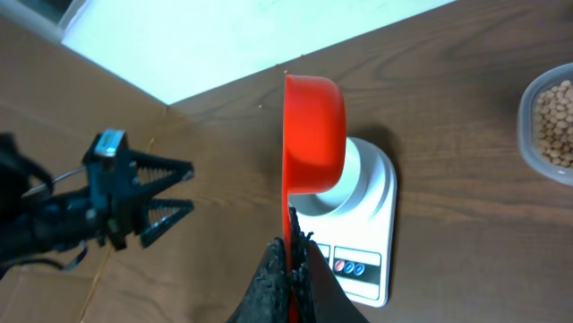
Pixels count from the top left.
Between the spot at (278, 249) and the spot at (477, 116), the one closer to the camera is the spot at (278, 249).
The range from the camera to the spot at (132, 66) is 86.8cm.
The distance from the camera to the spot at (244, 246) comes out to 53.9cm.
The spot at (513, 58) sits 36.7cm from the camera.
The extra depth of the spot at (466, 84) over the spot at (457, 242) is 6.3cm.
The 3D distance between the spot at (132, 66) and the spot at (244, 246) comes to 66.8cm.
